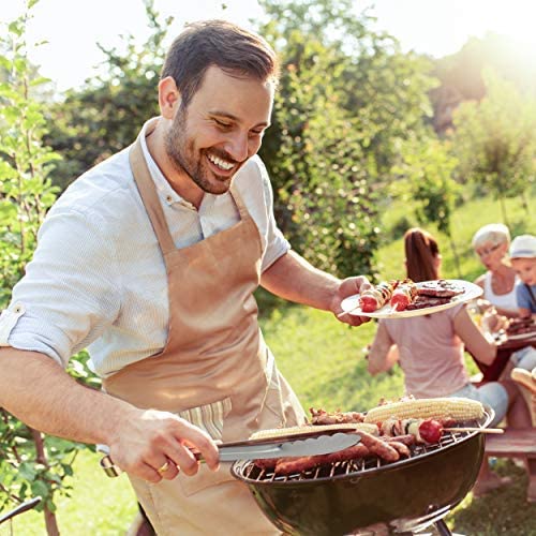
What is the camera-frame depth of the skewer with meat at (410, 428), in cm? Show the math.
Edge pixels: (379, 431), (443, 431)
Real span across the view ≈ 16.1 cm
Span in pixels = 443 - 379 = 64 px
Focal length ≈ 880 px
Distance = focal length · real span / span in pixels = 880 · 16.1 / 64 = 221.4 cm
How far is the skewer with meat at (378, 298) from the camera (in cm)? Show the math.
Edge pixels: (359, 302), (397, 283)
Real span across the view ≈ 13.1 cm
Span in pixels = √((397 - 359)² + (302 - 283)²) = 42 px
Distance = focal length · real span / span in pixels = 880 · 13.1 / 42 = 274.5 cm
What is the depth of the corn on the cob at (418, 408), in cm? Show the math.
Edge pixels: (367, 411), (485, 409)
Real span across the view ≈ 32.1 cm
Span in pixels = √((485 - 367)² + (411 - 409)²) = 118 px
Distance = focal length · real span / span in pixels = 880 · 32.1 / 118 = 239.4 cm
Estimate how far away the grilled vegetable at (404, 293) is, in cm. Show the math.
Edge pixels: (411, 280), (394, 310)
Real span across the view ≈ 10.7 cm
Span in pixels = √((411 - 394)² + (310 - 280)²) = 34 px
Distance = focal length · real span / span in pixels = 880 · 10.7 / 34 = 276.9 cm
